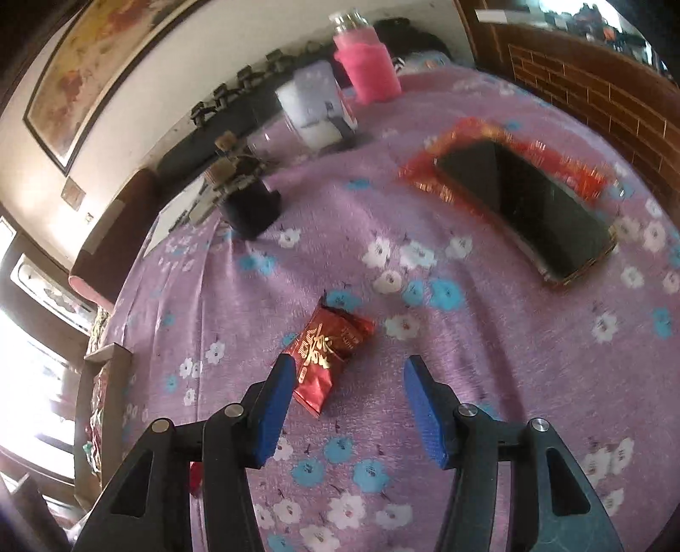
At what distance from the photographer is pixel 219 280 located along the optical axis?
26.1 centimetres

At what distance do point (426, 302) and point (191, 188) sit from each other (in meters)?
0.650

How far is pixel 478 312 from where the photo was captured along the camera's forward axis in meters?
0.136

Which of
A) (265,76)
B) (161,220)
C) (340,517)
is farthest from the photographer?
(265,76)

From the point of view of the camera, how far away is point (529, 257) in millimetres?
133

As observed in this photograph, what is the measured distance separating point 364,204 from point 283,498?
231mm

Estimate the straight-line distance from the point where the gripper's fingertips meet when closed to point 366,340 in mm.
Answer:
32

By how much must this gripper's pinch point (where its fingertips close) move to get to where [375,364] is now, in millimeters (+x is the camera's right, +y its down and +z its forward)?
(16, 6, 20)

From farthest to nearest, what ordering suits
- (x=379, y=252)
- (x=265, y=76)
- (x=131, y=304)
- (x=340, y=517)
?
(x=265, y=76)
(x=131, y=304)
(x=379, y=252)
(x=340, y=517)

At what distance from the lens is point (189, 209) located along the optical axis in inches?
17.88

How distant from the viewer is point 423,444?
0.375ft

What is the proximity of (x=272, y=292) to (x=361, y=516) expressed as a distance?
18.2cm

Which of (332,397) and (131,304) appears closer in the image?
(332,397)

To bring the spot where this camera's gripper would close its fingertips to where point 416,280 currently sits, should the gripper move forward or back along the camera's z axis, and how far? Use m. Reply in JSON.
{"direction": "forward", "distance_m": 0.028}

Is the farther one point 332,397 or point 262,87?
point 262,87

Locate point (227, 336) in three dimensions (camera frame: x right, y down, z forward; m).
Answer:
(-0.107, 0.041, 0.216)

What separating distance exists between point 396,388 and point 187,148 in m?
1.709

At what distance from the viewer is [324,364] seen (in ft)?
0.475

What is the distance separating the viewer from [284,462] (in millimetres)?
139

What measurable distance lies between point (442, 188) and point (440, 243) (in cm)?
5.7

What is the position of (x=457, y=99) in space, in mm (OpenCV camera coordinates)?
(149, -259, 259)

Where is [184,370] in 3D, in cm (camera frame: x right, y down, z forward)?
(-16.7, 8.0, 22.3)

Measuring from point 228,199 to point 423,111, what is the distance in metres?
0.265

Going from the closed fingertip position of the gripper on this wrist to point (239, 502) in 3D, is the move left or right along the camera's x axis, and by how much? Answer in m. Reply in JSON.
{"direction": "left", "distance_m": 0.026}

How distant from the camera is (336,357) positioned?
0.145 meters

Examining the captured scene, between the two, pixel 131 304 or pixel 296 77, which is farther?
pixel 131 304

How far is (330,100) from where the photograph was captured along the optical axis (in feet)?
0.818
